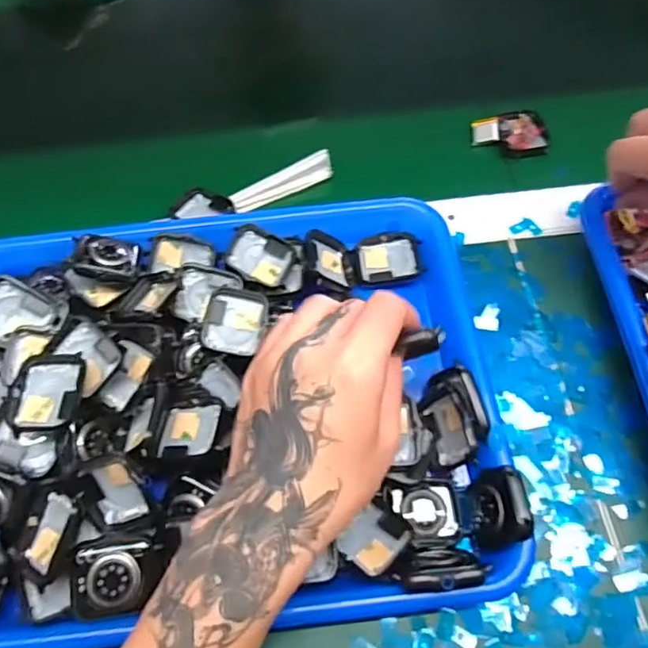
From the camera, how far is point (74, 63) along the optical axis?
1040 millimetres

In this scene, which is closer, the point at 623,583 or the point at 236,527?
the point at 236,527

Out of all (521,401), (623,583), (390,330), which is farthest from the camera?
(521,401)

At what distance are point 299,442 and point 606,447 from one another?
209mm

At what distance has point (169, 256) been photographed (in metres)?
0.392

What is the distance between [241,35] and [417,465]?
2.975 feet

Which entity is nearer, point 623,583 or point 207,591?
point 207,591

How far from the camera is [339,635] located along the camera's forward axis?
12.51 inches

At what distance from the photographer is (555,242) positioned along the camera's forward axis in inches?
16.86

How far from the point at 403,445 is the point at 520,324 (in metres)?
0.123

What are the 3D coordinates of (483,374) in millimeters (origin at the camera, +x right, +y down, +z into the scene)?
(93, 28, 353)

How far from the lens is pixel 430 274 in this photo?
0.395 m

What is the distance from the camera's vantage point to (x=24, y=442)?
318 millimetres

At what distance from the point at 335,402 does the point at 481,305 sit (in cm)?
18.6

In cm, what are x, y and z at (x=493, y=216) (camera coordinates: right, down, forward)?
(12.4, -8.0, 43.5)

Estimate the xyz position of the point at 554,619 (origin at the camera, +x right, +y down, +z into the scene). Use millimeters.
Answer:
(120, 154, 324)

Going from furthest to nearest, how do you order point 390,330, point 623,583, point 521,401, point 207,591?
1. point 521,401
2. point 623,583
3. point 390,330
4. point 207,591

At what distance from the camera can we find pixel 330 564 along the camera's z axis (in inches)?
12.14

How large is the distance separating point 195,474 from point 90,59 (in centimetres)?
97.2

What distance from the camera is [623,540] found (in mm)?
341

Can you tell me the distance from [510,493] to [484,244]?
0.612 ft

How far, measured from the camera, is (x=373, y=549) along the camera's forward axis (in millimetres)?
322

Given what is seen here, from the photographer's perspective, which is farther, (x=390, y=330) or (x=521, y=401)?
(x=521, y=401)
